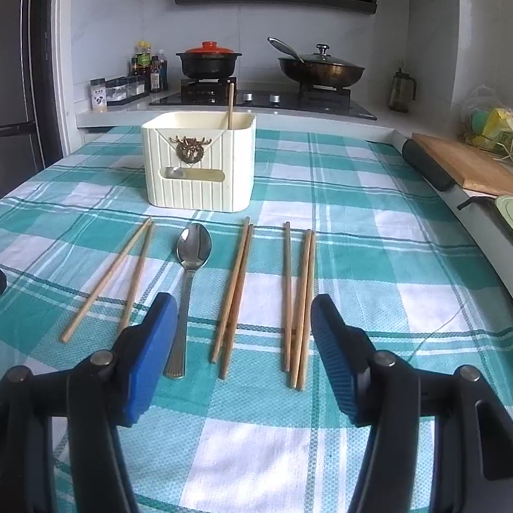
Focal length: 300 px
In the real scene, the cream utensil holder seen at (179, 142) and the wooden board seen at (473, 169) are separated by 21.1 inches, point to point.
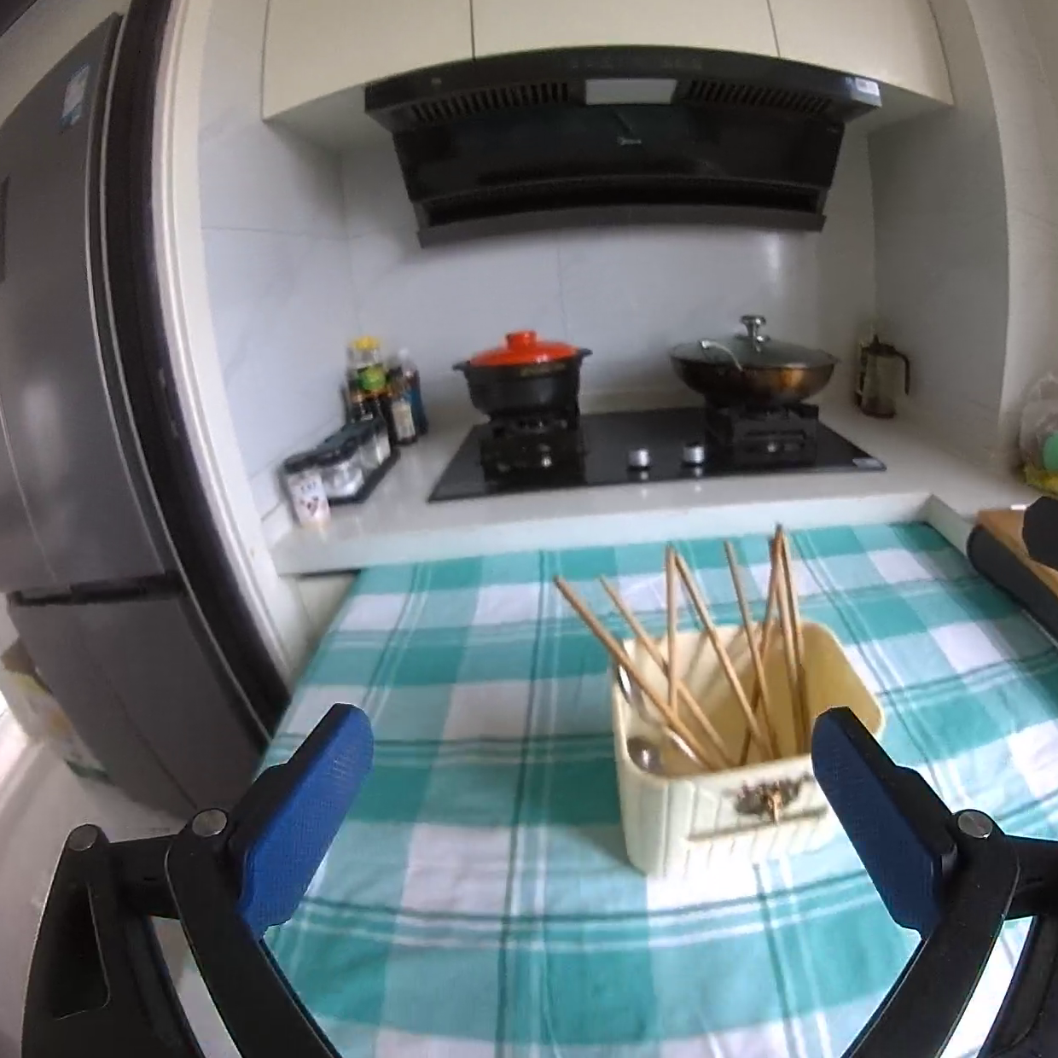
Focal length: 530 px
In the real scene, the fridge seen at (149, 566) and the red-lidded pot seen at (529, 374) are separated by 28.7 inches, point to point.
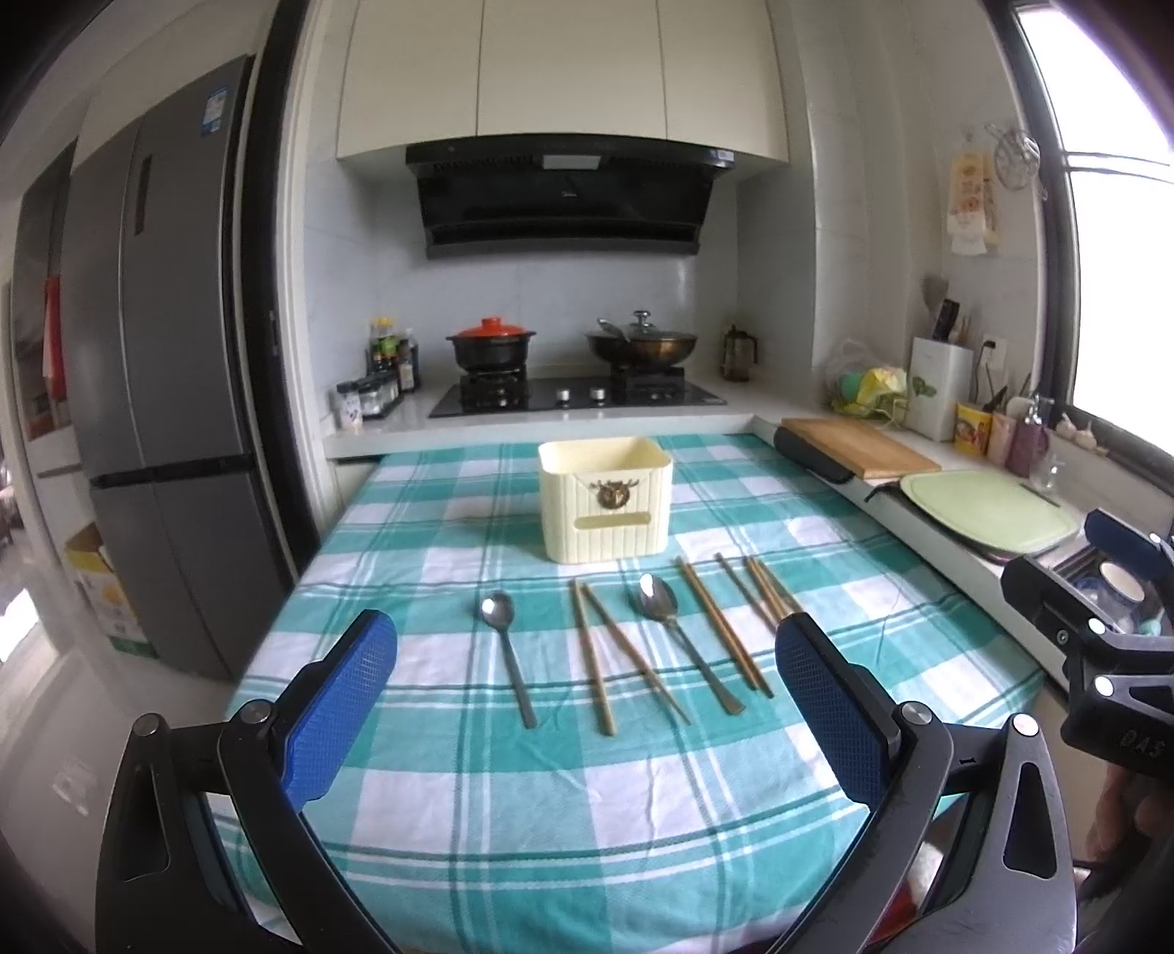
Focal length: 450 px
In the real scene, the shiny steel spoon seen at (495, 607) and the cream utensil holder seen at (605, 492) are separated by 7.4 inches, point to point.
